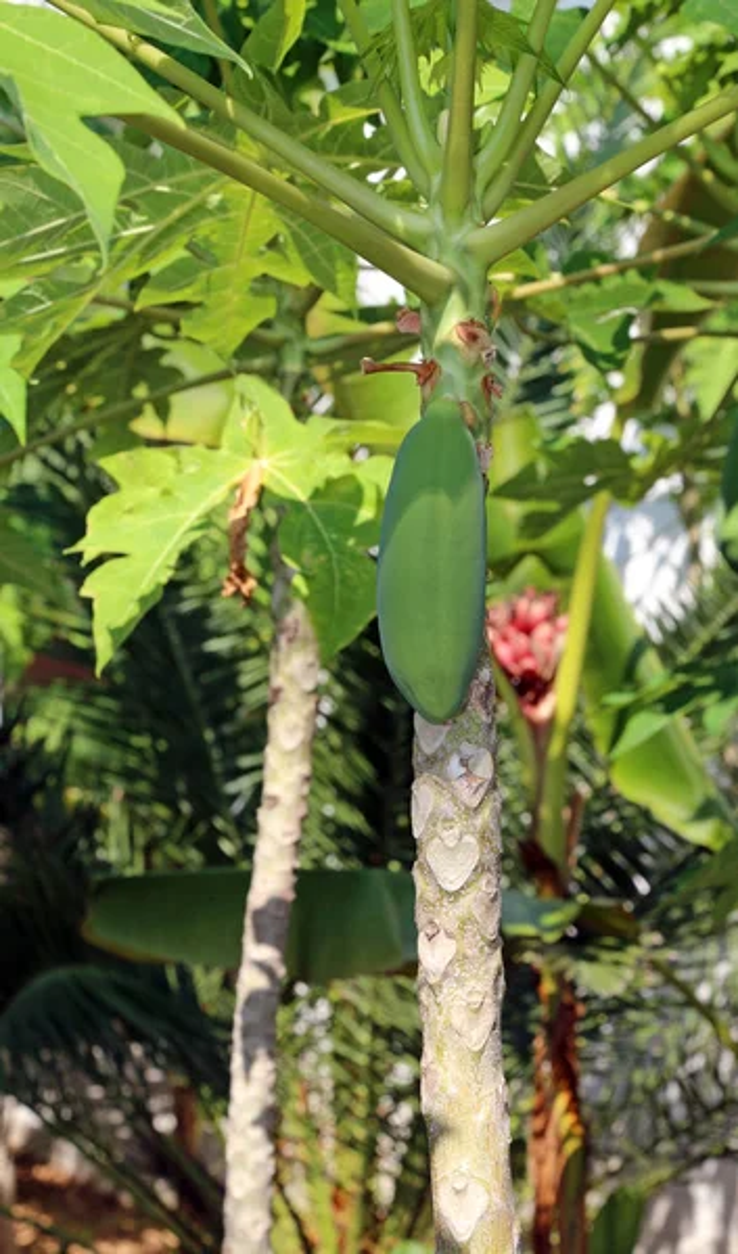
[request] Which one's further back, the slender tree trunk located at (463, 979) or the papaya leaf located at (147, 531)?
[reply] The papaya leaf
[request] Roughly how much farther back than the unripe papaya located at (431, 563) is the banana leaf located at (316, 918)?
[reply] 4.8 feet
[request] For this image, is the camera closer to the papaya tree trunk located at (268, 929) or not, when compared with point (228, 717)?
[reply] Yes
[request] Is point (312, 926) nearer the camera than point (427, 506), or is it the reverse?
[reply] Point (427, 506)
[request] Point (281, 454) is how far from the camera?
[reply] 8.0 feet
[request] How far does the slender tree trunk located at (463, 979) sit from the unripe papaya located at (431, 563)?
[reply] 1.2 feet
